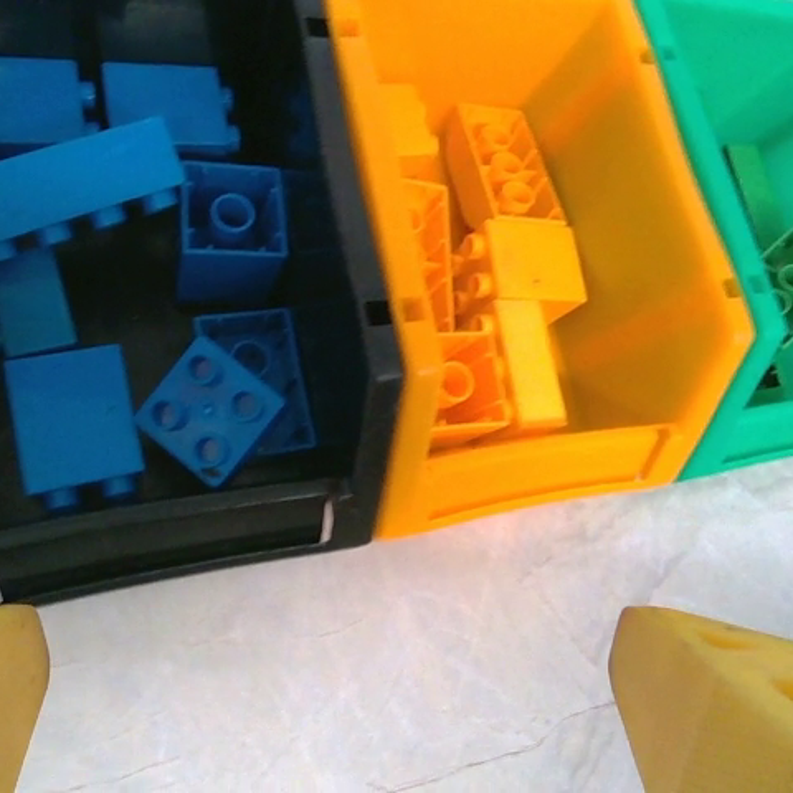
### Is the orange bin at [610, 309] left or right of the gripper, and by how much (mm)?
Roughly 108 mm right.

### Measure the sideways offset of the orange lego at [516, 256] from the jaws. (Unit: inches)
Around 2.8 in right.

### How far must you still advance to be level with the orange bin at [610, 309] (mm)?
About 167 mm, forward only.

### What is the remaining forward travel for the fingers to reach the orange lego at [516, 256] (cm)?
Close to 17.0 cm.

